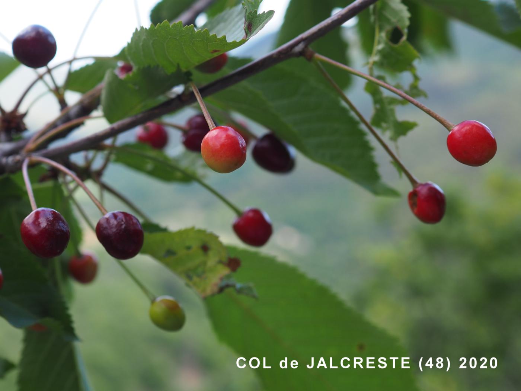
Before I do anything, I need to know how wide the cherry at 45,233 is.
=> 11 millimeters
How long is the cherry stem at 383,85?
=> 38 millimeters
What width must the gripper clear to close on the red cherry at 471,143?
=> 10 millimeters
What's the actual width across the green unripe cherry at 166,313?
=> 9 millimeters
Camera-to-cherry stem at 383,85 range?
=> 177 millimeters
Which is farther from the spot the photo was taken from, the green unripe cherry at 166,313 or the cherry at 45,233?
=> The green unripe cherry
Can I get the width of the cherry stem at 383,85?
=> 1 millimeter
